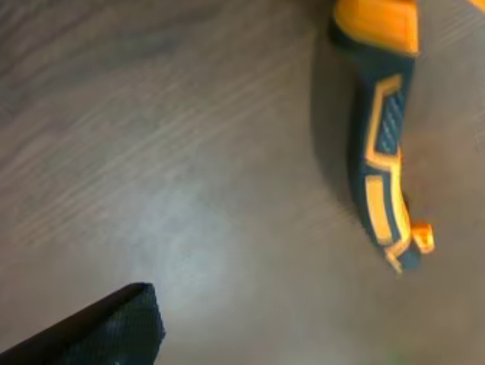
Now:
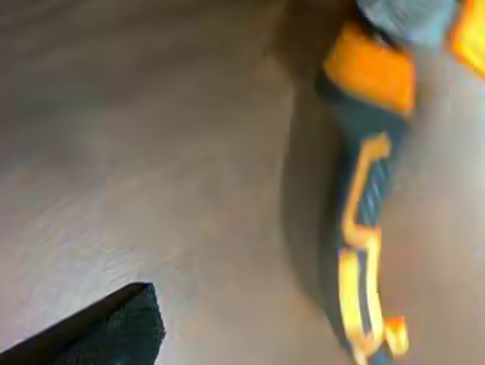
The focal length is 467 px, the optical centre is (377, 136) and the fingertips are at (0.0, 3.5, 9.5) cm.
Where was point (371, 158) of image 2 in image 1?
[384, 96]
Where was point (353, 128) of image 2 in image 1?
[365, 71]
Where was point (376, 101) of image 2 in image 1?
[383, 45]
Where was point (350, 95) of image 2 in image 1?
[358, 41]
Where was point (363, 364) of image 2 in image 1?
[394, 262]
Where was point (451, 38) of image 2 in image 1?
out of view
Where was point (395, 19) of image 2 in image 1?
out of view
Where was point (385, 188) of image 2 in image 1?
[401, 119]
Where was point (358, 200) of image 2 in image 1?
[376, 133]
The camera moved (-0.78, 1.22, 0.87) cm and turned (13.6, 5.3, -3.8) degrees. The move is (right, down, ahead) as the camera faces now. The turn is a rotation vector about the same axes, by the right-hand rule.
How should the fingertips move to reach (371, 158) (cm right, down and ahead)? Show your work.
In image 1: (384, 96)
Lens distortion: small
With the camera's turn undone = (384, 96) rotated by (-13.6, -5.3, 3.8) degrees = (339, 207)
Shift in y = 207 − 158 = 49 px
Pixels from centre = 207 − 136 = 71 px
Depth = (focal length × move down − pixels from centre × move ahead) / shift = (467 × 1.22 − 71 × 0.87) / 49 = (569.74 − 61.77) / 49 = 507.97 / 49 = 10.4 cm
Right of the camera = (x − centre x) × depth / focal length = (371 − 377) × 10.4 / 467 = -0.1 cm
Down from the camera = (y − centre y) × depth / focal length = (158 − 136) × 10.4 / 467 = 0.5 cm
Offset = (right, down, depth) − fingertips = (-0.1, 0.5, 10.4) − (0.0, 3.5, 9.5) = (-0.1, -3.0, 0.9) cm
If I closed now, would that point be between the fingertips? no
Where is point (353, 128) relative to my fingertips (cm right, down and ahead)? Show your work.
In image 1: (365, 71)
Lens distortion: small
With the camera's turn undone = (365, 71) rotated by (-13.6, -5.3, 3.8) degrees = (322, 180)
Shift in y = 180 − 128 = 52 px
Pixels from centre = 180 − 136 = 44 px
Depth = (focal length × move down − pixels from centre × move ahead) / shift = (467 × 1.22 − 44 × 0.87) / 52 = (569.74 − 38.28) / 52 = 531.46 / 52 = 10.2 cm
Right of the camera = (x − centre x) × depth / focal length = (353 − 377) × 10.2 / 467 = -0.5 cm
Down from the camera = (y − centre y) × depth / focal length = (128 − 136) × 10.2 / 467 = -0.2 cm
Offset = (right, down, depth) − fingertips = (-0.5, -0.2, 10.2) − (0.0, 3.5, 9.5) = (-0.5, -3.7, 0.7) cm
If I closed now, would that point be between the fingertips? no
